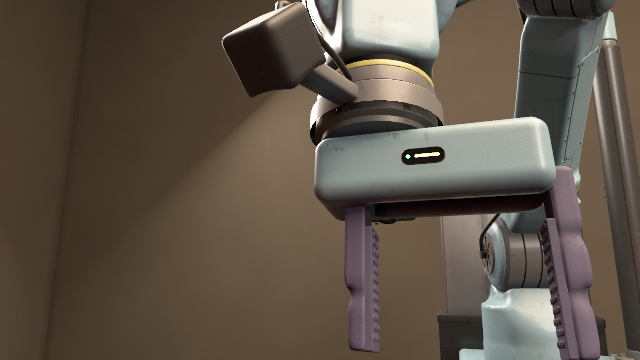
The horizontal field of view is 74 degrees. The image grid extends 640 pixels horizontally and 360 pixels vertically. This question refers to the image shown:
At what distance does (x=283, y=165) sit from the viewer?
192.7 centimetres

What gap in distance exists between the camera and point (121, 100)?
2.27m

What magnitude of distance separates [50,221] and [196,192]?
81.9 centimetres

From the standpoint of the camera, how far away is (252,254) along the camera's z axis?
188.6 centimetres

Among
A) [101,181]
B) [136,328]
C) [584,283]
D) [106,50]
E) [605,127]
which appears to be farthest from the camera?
[106,50]

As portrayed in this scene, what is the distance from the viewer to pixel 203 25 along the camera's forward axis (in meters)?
2.21

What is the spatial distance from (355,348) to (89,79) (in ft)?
8.60

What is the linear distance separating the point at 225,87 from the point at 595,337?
2087mm

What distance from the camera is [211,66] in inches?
84.51

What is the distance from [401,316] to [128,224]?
1380 millimetres

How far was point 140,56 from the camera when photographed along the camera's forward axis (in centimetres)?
229.3

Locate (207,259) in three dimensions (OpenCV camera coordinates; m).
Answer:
(-0.515, 0.364, 1.944)

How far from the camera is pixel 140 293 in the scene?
2010 millimetres

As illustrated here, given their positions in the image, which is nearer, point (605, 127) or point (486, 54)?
point (605, 127)

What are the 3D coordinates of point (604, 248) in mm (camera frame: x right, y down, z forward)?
(1010, 243, 1507)

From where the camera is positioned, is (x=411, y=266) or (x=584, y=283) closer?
(x=584, y=283)

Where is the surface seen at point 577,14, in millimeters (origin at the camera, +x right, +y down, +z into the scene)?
(272, -175, 448)

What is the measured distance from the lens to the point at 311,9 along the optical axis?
0.808 feet

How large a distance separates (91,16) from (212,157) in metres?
1.23

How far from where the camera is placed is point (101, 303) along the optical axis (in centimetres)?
206.2

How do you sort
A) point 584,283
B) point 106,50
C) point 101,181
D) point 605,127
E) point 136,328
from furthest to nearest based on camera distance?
point 106,50, point 101,181, point 136,328, point 605,127, point 584,283

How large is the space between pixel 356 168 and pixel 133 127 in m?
2.26

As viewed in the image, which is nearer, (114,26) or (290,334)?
(290,334)
